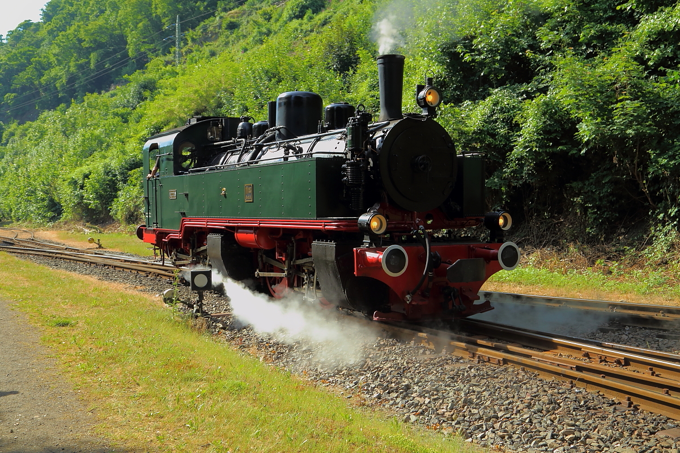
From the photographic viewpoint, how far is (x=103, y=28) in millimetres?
70875

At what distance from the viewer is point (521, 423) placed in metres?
4.13

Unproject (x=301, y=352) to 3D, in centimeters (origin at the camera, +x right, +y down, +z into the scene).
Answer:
(-47, 151, 648)

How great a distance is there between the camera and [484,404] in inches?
177

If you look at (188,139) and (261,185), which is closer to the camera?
(261,185)

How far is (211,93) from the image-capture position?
28.4 metres

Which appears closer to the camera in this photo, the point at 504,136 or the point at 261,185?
the point at 261,185

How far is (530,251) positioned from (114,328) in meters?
9.02

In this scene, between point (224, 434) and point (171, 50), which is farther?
point (171, 50)

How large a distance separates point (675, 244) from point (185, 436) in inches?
380

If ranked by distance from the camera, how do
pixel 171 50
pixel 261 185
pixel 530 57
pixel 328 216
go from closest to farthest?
1. pixel 328 216
2. pixel 261 185
3. pixel 530 57
4. pixel 171 50

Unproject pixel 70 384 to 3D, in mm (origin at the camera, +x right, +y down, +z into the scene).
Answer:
(-2367, 1384, 4730)

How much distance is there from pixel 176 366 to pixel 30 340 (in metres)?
2.21

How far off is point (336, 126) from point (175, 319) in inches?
146

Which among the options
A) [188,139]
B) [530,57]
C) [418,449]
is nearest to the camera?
[418,449]

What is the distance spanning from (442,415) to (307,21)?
41.2 metres

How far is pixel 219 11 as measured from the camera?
6512 cm

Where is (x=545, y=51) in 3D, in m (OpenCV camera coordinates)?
(4.93, -4.20, 12.93)

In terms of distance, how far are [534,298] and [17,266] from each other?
12.4m

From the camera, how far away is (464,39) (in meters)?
13.6

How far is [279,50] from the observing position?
25359 mm

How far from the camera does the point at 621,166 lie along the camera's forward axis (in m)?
10.9

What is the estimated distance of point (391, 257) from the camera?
19.0ft
